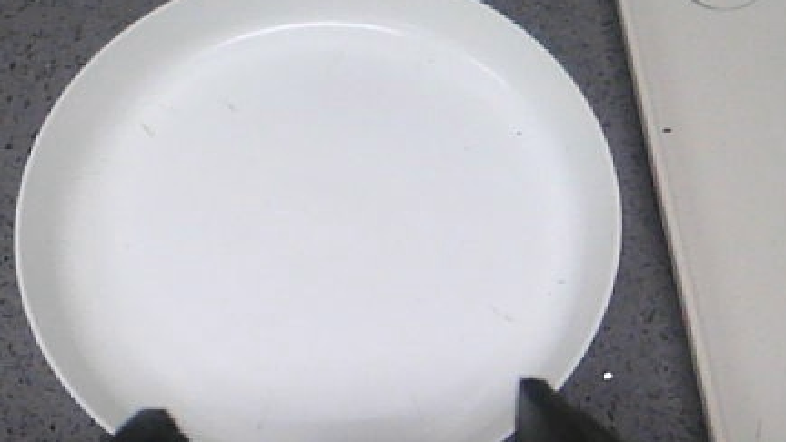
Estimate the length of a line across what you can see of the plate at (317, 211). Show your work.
Real span ~ 18.3 cm
Edge pixels: (17, 232), (619, 232)
Span in pixels = 619 - 17 = 602 px
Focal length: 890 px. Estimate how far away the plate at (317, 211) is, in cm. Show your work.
Depth = focal length * real span / span in pixels = 890 * 18.3 / 602 = 27.1 cm
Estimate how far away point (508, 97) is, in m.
0.301
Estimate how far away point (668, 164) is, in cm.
29.6
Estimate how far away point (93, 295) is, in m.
0.282
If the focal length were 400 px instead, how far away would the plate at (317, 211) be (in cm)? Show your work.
Depth = focal length * real span / span in pixels = 400 * 18.3 / 602 = 12.2 cm
